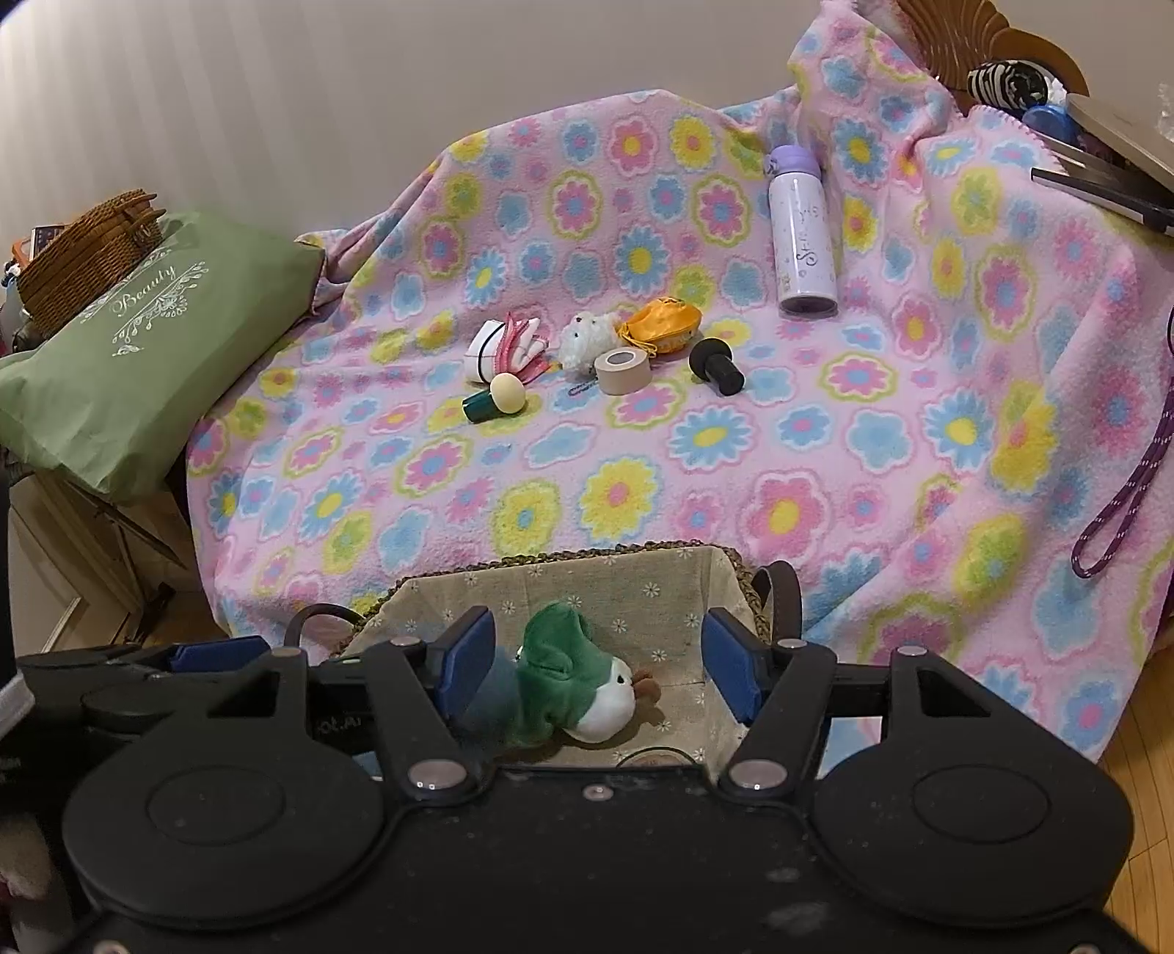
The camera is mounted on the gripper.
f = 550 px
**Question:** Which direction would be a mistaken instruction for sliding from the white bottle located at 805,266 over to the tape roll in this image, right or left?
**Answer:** right

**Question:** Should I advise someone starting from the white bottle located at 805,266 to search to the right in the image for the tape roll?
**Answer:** no

